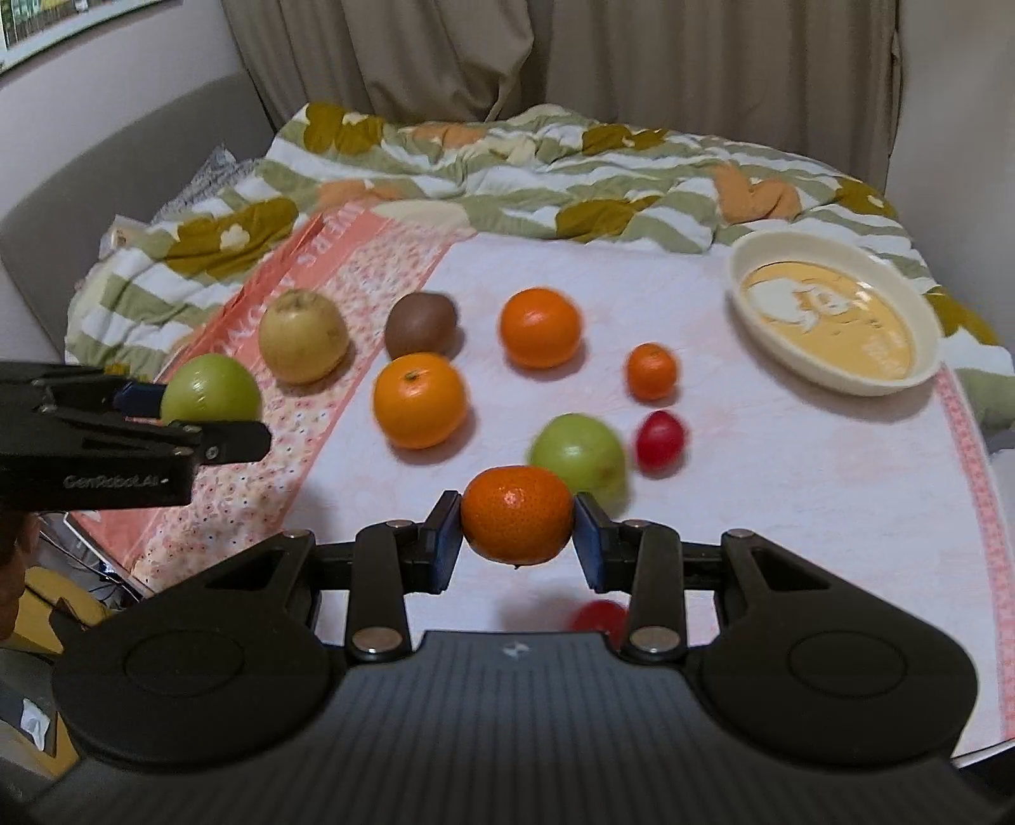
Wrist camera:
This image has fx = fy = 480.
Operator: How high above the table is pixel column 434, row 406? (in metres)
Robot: approximately 0.036 m
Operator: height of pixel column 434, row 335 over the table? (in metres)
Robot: approximately 0.026 m
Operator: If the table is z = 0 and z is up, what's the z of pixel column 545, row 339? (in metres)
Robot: approximately 0.030 m
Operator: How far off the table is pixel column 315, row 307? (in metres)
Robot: approximately 0.052 m
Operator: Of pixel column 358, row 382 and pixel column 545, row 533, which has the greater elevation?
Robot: pixel column 545, row 533
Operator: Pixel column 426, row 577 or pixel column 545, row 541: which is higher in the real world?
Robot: pixel column 426, row 577
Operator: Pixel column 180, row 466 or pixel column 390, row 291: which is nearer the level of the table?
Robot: pixel column 390, row 291
